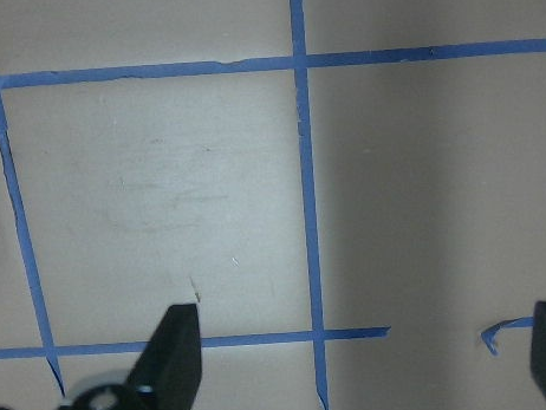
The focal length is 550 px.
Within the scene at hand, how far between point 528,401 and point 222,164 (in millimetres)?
337

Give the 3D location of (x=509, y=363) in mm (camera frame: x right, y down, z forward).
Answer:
(205, 137, 465)

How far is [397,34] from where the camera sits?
40.2 centimetres

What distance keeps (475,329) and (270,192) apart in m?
0.211

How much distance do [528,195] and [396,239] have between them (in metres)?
0.112

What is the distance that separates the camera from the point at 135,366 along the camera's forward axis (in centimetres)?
11.5

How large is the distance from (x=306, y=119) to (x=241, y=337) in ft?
0.637

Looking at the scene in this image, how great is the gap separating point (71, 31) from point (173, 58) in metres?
0.077

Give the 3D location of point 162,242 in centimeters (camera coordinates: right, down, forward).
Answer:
(-9.0, 3.1, 45.8)

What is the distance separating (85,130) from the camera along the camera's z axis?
43.8cm

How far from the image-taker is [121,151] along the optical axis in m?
0.441

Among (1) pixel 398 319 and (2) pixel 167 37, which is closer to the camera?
(2) pixel 167 37

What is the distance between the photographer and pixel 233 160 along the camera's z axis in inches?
17.17

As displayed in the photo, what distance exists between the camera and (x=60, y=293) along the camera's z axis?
0.477m

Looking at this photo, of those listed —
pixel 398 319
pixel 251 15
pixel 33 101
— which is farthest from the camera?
pixel 398 319

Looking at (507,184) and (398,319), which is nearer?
(507,184)

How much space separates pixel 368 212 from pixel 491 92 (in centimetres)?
13.3

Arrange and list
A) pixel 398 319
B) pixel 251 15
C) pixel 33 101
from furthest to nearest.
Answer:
pixel 398 319, pixel 33 101, pixel 251 15

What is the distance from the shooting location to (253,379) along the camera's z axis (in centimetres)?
48.6

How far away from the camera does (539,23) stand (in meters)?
0.392

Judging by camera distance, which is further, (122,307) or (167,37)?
(122,307)

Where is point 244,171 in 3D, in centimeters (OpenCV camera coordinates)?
(-2.3, -2.6, 43.8)

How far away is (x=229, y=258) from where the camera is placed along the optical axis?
458mm
